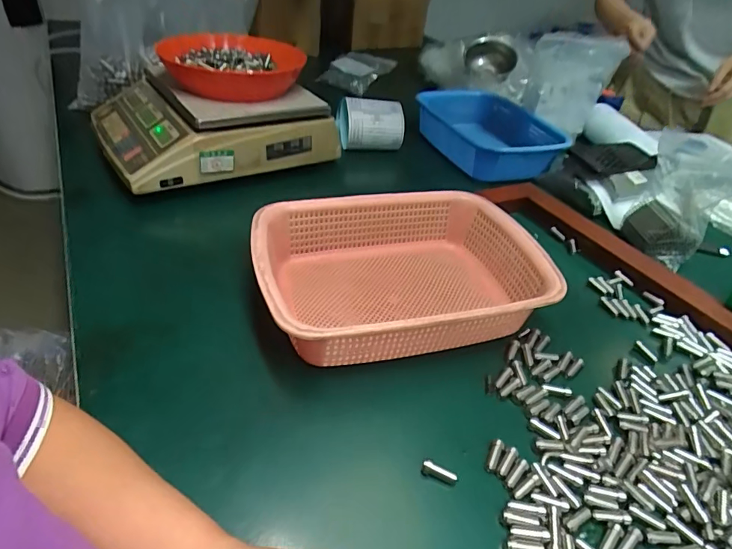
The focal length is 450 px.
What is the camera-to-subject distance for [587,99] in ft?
3.075

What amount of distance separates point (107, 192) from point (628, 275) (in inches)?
31.66

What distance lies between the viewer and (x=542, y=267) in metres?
0.474

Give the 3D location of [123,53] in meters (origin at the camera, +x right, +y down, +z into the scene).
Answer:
(-0.430, -0.391, 0.800)

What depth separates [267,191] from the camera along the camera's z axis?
2.308ft

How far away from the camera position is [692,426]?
41.2 centimetres

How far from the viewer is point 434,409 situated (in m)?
0.402

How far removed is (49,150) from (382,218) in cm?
152.7

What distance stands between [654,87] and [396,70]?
64.9 cm

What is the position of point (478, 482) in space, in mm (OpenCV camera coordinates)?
(89, 164, 356)

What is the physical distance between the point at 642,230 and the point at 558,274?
294 millimetres

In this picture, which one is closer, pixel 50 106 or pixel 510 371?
pixel 510 371

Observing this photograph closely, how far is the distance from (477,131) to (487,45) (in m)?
0.243

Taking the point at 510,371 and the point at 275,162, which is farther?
the point at 275,162

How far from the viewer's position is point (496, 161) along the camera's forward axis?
76.9 centimetres

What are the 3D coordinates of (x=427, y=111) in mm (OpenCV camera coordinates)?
(132, -349, 969)

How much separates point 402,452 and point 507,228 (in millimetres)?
306

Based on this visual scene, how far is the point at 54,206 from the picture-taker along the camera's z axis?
6.393ft

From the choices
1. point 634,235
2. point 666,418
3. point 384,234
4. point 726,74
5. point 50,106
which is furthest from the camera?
point 50,106

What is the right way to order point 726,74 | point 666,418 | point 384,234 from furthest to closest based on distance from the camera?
point 726,74
point 384,234
point 666,418

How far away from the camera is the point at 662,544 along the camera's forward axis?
0.330 m

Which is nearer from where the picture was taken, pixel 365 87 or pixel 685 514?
pixel 685 514

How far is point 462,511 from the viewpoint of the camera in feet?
1.112
